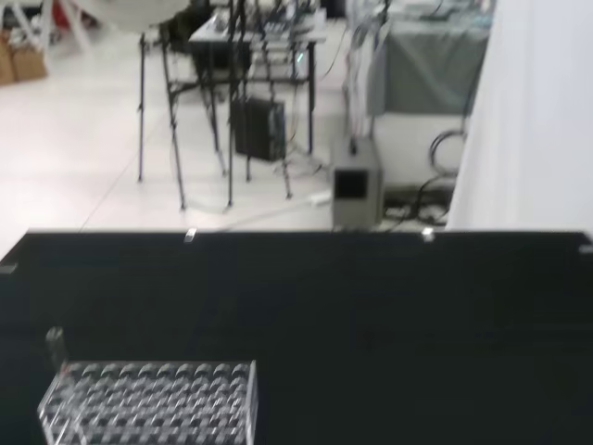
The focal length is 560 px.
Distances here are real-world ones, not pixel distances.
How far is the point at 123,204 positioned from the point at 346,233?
89.54 inches

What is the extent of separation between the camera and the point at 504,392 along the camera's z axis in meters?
0.814

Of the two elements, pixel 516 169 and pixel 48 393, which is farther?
pixel 516 169

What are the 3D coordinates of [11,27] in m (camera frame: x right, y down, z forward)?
(-2.773, -1.894, 5.504)

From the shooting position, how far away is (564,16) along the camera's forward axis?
1321 millimetres

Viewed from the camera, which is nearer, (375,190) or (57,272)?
(57,272)

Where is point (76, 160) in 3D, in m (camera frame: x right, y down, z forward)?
(-1.472, -0.414, 3.768)

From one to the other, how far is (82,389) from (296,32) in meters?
2.821

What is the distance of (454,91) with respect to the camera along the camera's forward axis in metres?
2.721

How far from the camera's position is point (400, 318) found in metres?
0.962

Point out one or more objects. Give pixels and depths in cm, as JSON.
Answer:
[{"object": "rack", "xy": [148, 402], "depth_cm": 77.7}, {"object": "tube", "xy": [56, 345], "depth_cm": 70.4}]

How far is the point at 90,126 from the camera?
4367 mm

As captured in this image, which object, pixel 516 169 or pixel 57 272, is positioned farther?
pixel 516 169

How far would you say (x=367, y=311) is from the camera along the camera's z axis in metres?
0.977

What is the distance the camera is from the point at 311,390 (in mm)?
813

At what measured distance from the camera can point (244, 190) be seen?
3.390 m

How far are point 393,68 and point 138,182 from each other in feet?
5.573

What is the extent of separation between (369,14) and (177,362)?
2.451 meters
